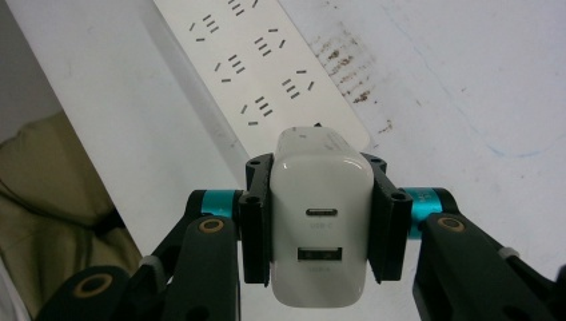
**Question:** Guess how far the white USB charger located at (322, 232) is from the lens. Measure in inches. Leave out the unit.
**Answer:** 3.3

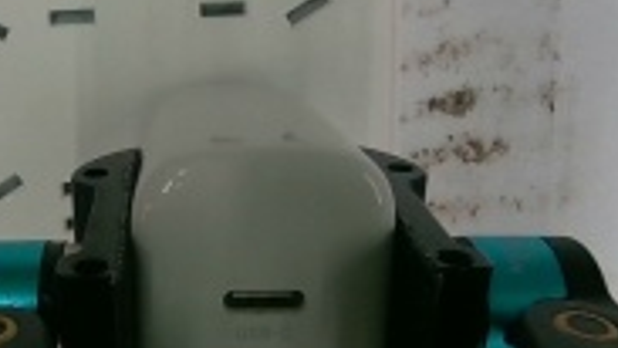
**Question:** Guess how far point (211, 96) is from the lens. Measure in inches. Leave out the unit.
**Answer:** 4.8

